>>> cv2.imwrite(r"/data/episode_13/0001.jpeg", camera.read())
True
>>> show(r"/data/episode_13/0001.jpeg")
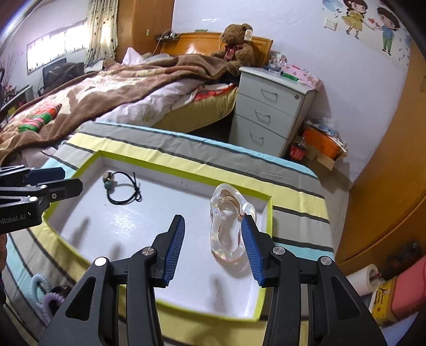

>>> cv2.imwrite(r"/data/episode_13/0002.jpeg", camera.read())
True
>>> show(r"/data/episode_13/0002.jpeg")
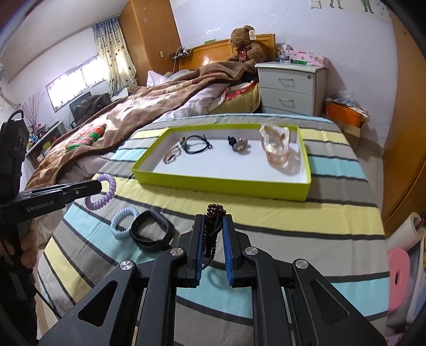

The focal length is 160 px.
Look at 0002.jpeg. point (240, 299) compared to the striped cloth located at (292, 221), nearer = point (240, 299)
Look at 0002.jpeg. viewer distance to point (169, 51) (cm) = 169.6
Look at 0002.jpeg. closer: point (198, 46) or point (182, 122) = point (182, 122)
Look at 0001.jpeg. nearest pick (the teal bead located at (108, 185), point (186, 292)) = point (186, 292)
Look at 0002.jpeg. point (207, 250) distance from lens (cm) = 11.4
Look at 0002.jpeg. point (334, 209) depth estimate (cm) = 16.5
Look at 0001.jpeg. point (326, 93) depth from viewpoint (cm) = 83.7
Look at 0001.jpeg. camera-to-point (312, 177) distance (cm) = 28.6
